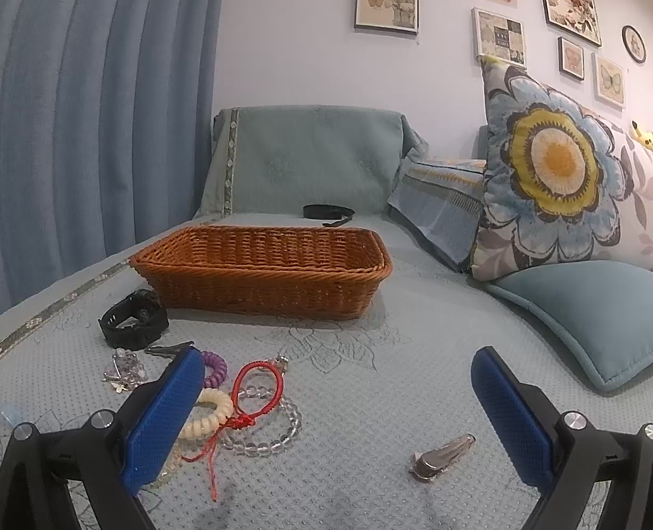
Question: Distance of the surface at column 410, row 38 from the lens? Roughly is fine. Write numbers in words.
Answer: One hundred twenty-three centimetres.

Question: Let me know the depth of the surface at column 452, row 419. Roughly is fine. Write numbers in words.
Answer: Twenty centimetres.

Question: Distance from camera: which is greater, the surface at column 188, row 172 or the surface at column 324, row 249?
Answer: The surface at column 188, row 172.

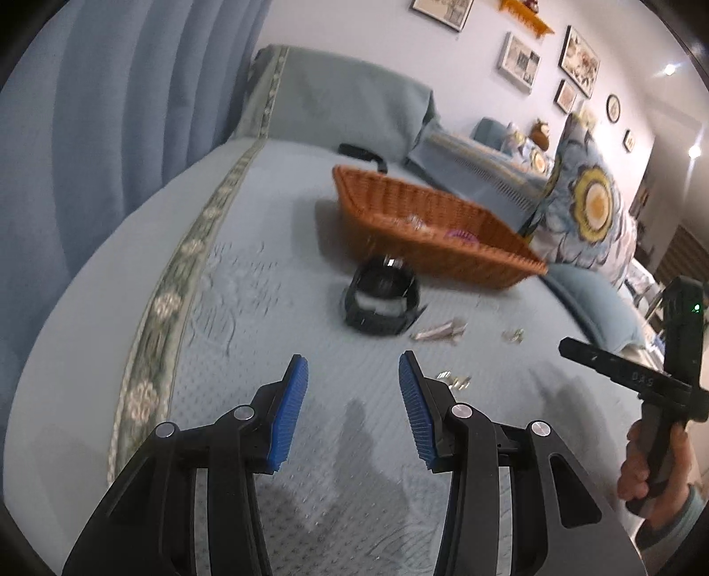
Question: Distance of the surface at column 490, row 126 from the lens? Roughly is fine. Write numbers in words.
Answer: One hundred sixteen centimetres.

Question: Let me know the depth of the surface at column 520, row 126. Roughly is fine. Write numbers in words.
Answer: One hundred twenty-four centimetres.

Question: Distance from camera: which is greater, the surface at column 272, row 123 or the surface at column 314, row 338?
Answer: The surface at column 272, row 123.

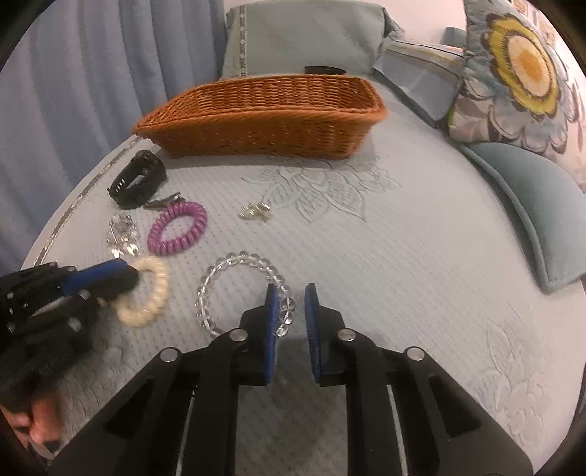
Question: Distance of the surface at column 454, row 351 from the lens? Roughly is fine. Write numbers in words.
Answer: Ten centimetres.

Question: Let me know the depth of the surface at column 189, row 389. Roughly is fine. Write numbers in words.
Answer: Six centimetres.

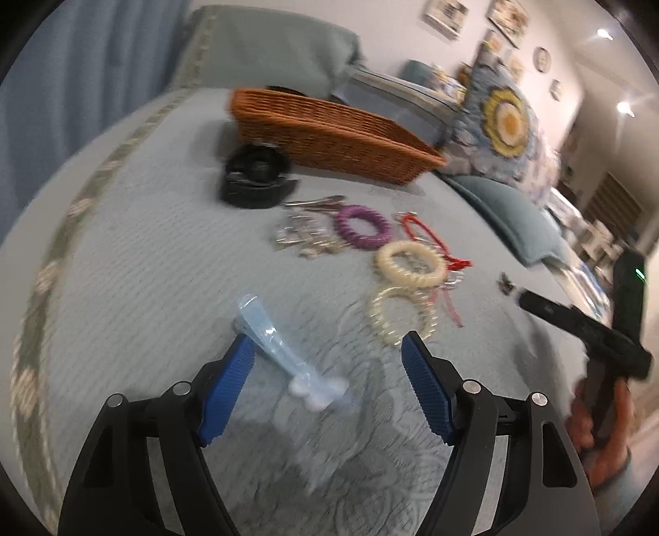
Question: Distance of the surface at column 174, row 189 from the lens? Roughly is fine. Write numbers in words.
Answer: Nineteen centimetres.

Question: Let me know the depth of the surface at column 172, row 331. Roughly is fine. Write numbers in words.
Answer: Eleven centimetres.

